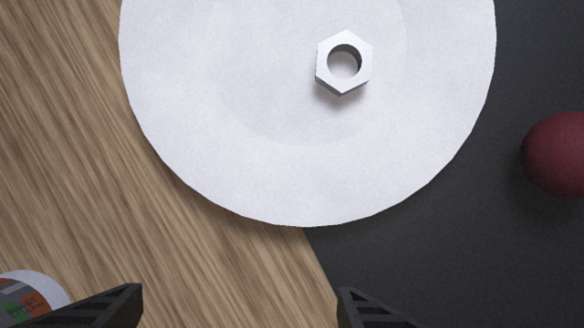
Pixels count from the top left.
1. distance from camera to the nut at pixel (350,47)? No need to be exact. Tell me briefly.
The nut at pixel (350,47) is at a depth of 19cm.
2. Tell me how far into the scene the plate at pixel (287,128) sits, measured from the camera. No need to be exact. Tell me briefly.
The distance between the lens and the plate at pixel (287,128) is 20cm.
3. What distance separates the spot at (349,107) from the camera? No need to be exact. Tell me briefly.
The distance from the camera to the spot at (349,107) is 20cm.
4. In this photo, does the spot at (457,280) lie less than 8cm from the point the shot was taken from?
nope
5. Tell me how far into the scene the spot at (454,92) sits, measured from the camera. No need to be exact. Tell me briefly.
Measured from the camera, the spot at (454,92) is 19cm away.
